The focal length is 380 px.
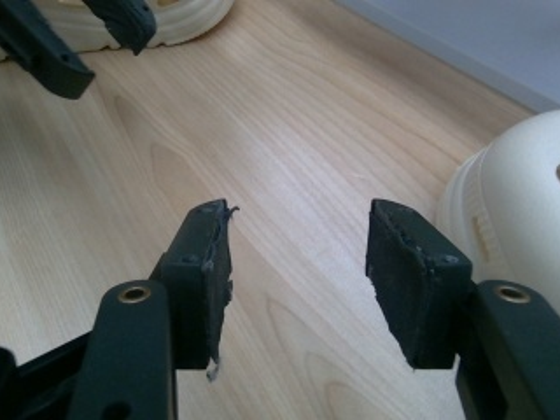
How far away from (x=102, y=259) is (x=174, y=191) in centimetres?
5.5

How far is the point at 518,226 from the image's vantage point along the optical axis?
13.1 cm

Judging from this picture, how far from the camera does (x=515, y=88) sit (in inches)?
8.85

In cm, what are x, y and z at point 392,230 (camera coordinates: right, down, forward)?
(2.6, 0.5, 8.9)

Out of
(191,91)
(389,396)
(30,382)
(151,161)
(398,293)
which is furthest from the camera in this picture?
(191,91)

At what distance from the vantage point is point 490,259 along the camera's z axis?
0.472 feet

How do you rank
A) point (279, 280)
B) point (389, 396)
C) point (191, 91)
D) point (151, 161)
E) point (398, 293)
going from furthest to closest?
point (191, 91), point (151, 161), point (279, 280), point (389, 396), point (398, 293)

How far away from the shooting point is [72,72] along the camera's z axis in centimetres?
14.9

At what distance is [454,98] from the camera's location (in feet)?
0.765

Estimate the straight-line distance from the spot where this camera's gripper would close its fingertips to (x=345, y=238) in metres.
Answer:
0.089

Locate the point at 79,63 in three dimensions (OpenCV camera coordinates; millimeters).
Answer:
(-82, -59, 151)

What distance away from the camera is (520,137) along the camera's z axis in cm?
14.2

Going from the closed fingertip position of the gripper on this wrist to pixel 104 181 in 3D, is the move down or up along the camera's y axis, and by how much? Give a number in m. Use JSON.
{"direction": "up", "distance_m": 0.024}

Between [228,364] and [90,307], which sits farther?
[90,307]

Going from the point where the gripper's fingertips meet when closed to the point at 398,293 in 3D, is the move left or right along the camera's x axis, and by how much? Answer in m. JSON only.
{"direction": "right", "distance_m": 0.021}

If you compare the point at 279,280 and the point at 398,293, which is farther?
the point at 279,280

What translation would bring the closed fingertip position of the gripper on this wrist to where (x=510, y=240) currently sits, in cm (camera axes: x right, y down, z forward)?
(7.4, 0.4, 2.1)

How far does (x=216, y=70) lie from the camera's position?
0.270 m

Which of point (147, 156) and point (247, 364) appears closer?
point (247, 364)

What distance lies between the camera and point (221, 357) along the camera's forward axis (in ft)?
0.574

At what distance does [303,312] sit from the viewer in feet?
0.593

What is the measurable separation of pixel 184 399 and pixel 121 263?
80 millimetres

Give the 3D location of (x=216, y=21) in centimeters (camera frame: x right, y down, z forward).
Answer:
(-4.9, -14.4, 28.9)

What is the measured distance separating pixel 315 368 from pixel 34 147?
0.763ft

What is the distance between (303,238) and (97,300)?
0.112 meters

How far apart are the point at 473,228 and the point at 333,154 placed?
9.1 centimetres

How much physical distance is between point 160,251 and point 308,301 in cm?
8.5
